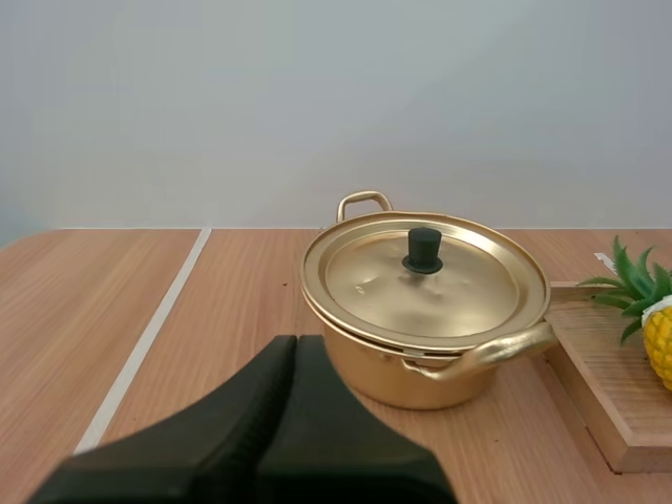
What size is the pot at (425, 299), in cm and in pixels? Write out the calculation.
Physical size ≈ 15.6 cm
Edge pixels: (301, 272), (545, 349)
Size in the image = sqrt((545 - 301)^2 + (349 - 272)^2) = 256 px
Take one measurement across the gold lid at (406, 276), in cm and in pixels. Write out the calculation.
Physical size ≈ 16.4 cm
Edge pixels: (310, 247), (540, 318)
Size in the image = sqrt((540 - 310)^2 + (318 - 247)^2) = 241 px
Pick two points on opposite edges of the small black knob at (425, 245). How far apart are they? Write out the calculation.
Physical size ≈ 3.2 cm
Edge pixels: (420, 273), (429, 228)
Size in the image = sqrt((429 - 420)^2 + (273 - 228)^2) = 46 px
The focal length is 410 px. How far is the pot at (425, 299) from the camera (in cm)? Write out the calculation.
Depth = focal length * physical size / size in the image = 410 * 15.6 / 256 = 25.0 cm
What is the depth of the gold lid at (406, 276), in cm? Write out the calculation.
Depth = focal length * physical size / size in the image = 410 * 16.4 / 241 = 27.9 cm
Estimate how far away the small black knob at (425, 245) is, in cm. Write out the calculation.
Depth = focal length * physical size / size in the image = 410 * 3.2 / 46 = 28.5 cm
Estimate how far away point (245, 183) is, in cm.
47.2
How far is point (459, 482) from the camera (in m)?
0.23
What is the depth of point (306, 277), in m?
0.28
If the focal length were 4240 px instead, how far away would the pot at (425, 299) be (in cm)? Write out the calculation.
Depth = focal length * physical size / size in the image = 4240 * 15.6 / 256 = 258.4 cm
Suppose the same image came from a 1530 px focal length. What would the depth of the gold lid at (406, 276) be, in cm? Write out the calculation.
Depth = focal length * physical size / size in the image = 1530 * 16.4 / 241 = 104.1 cm
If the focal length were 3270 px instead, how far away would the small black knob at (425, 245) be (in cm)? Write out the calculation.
Depth = focal length * physical size / size in the image = 3270 * 3.2 / 46 = 227.5 cm
